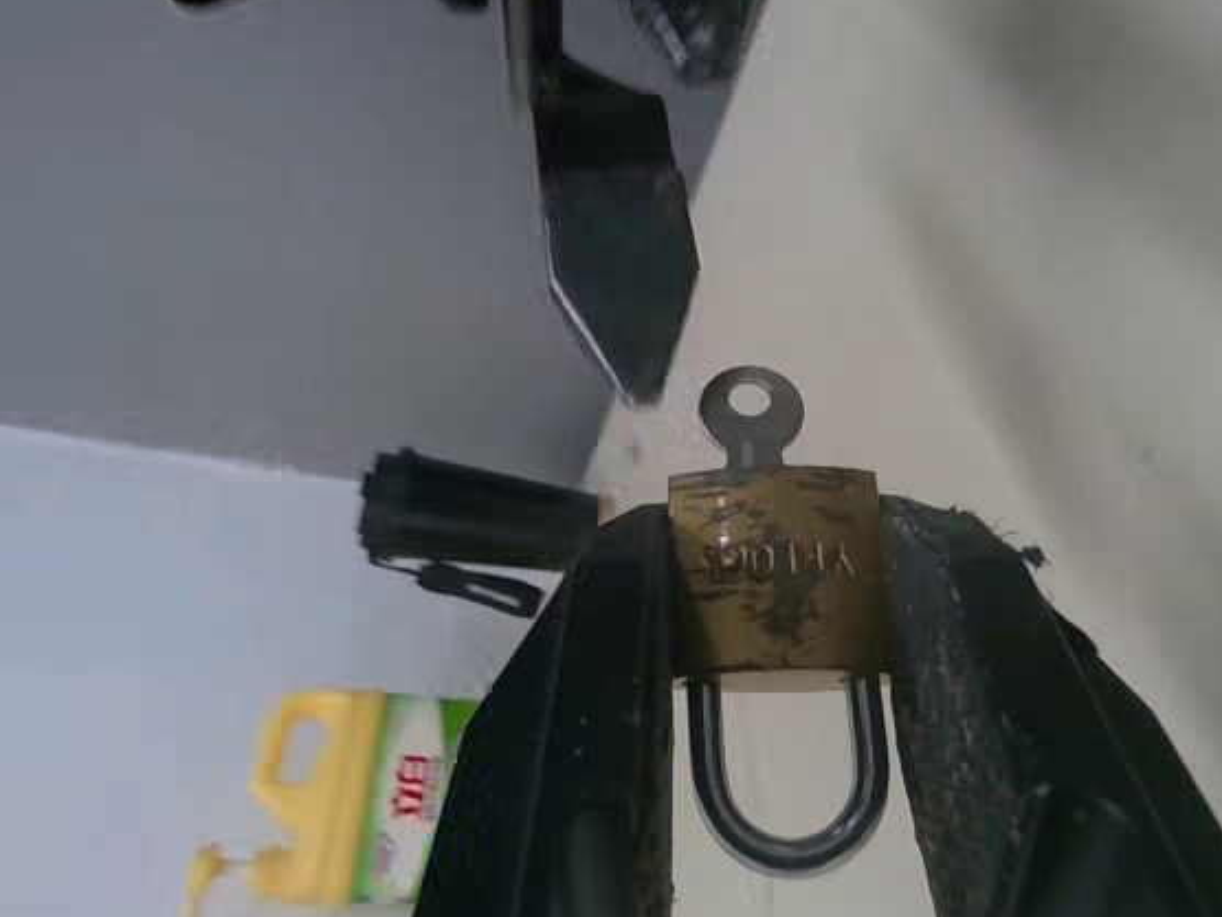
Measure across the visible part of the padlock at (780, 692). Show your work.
Physical span ≈ 5.8 cm
Opposite edges: (772, 371), (786, 875)
Apparent span = √((786 − 772)² + (875 − 371)²) = 504 px
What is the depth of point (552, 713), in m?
0.066
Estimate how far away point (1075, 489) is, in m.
0.221
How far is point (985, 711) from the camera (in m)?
0.064
